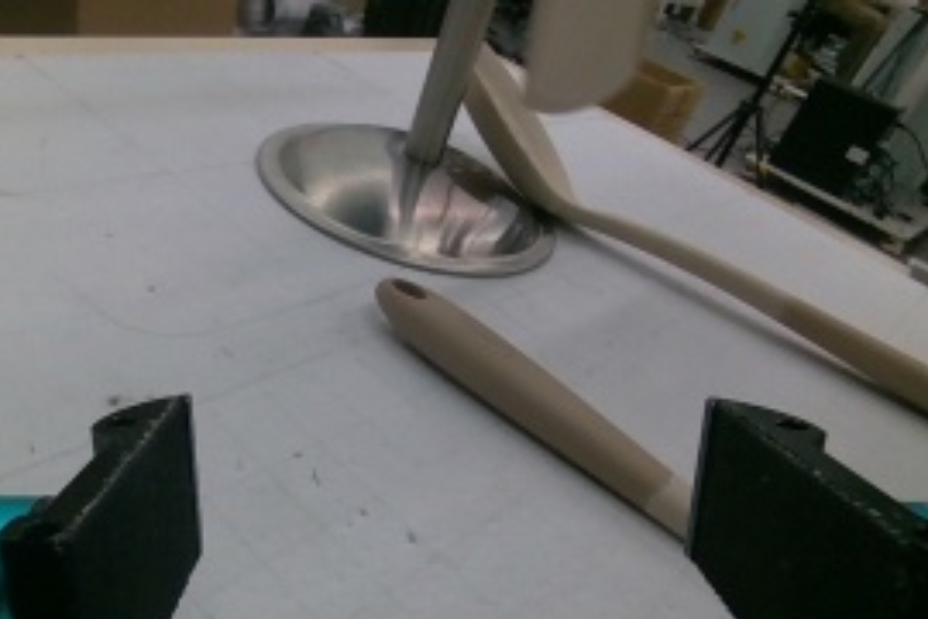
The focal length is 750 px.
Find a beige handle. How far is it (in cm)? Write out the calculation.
Pixel: (441, 335)
Edge pixels: (521, 425), (556, 378)
Size in pixels = √((556 − 521)² + (425 − 378)²) = 59 px
Real size ≈ 1.9 cm
Depth = focal length × real size ÷ size in pixels = 750 × 1.9 ÷ 59 = 24.2 cm
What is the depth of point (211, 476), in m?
0.198
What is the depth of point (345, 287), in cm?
29.1
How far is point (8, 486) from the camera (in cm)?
17.8
